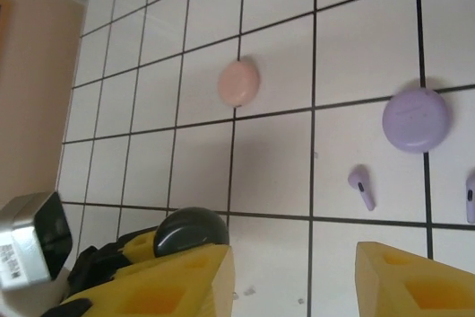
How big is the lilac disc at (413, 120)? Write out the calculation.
True size ~ 4.9 cm
Edge pixels: (382, 120), (451, 120)
Size in pixels = 451 - 382 = 69 px
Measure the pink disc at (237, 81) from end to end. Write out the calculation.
True size ~ 5.0 cm
Edge pixels: (231, 62), (246, 104)
Size in pixels = sqrt((246 - 231)**2 + (104 - 62)**2) = 45 px
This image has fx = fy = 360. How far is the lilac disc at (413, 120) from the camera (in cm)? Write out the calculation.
Distance = focal length * true size / size in pixels = 360 * 4.9 / 69 = 25.6 cm
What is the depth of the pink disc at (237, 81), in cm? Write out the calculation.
Distance = focal length * true size / size in pixels = 360 * 5.0 / 45 = 40.0 cm
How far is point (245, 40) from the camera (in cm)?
40.2
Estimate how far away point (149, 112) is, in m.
0.484
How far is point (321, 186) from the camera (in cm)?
31.2
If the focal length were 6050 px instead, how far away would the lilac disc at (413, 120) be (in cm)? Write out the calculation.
Distance = focal length * true size / size in pixels = 6050 * 4.9 / 69 = 429.6 cm
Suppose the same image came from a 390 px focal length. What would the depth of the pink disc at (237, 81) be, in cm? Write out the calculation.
Distance = focal length * true size / size in pixels = 390 * 5.0 / 45 = 43.3 cm
